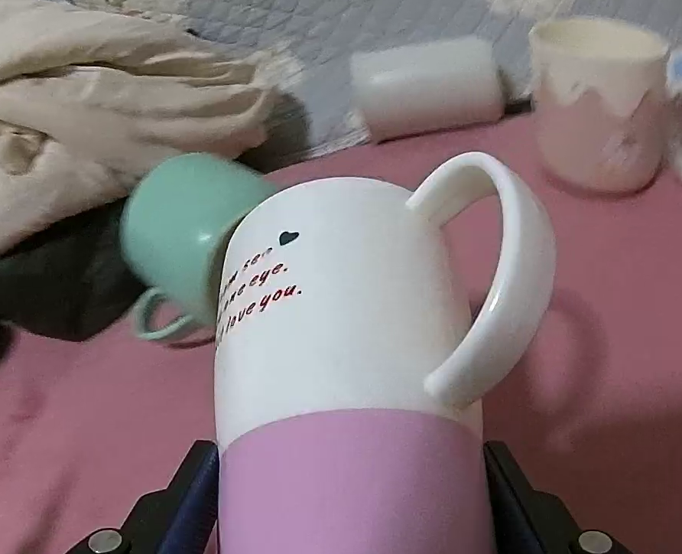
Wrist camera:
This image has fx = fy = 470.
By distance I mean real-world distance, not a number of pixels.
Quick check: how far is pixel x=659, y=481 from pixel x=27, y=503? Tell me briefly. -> 33.9 centimetres or so.
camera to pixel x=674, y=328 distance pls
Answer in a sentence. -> I'd say 17.8 centimetres.
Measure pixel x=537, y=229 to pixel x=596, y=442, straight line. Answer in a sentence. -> My estimate is 12.0 centimetres.
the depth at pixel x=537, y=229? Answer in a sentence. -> Pixel x=537, y=229 sits about 8.6 centimetres away.
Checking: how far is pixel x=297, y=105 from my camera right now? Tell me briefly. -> Around 45.9 centimetres.
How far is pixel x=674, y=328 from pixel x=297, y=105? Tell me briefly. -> Roughly 39.7 centimetres.
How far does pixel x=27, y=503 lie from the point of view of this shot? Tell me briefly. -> Somewhere near 22.2 centimetres.
